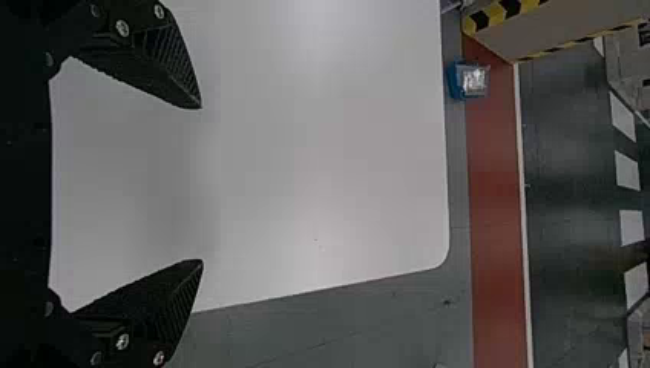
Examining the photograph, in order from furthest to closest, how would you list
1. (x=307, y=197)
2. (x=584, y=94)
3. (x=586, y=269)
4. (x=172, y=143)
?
(x=584, y=94)
(x=586, y=269)
(x=307, y=197)
(x=172, y=143)

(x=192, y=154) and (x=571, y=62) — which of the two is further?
(x=571, y=62)

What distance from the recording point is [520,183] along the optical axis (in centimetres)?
267.4

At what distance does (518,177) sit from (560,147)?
1196 mm

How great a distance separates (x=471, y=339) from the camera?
2.031 meters

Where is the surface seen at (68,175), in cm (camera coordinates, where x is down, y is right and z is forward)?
(-0.4, -16.6, 20.9)

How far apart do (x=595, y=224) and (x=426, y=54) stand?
481.2 centimetres

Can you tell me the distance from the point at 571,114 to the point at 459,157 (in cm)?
264.6

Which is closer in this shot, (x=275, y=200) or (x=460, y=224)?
(x=275, y=200)

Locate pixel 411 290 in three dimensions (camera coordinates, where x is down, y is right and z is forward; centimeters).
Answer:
(55.1, 41.6, 169.4)

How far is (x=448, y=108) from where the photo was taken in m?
2.035

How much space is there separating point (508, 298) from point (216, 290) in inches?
104.00

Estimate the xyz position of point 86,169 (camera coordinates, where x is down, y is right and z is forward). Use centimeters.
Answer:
(-0.9, -15.9, 21.6)

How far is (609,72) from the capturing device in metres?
5.203

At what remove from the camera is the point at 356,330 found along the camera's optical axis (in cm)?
144.4

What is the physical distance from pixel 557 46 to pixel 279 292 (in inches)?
114.57

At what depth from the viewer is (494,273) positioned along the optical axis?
2.277 m

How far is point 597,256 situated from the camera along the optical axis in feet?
13.153

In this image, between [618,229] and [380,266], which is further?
[618,229]

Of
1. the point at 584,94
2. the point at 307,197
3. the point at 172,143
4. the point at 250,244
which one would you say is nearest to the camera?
the point at 172,143

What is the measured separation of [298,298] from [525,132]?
8.255ft

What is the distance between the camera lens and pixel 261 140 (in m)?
0.297

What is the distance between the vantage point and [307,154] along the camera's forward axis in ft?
1.078
